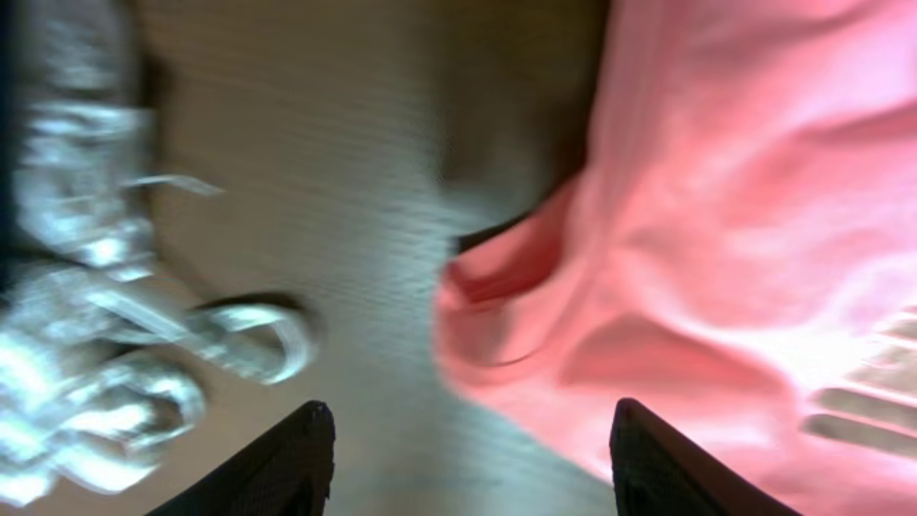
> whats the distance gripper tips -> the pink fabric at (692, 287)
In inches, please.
3.7 inches
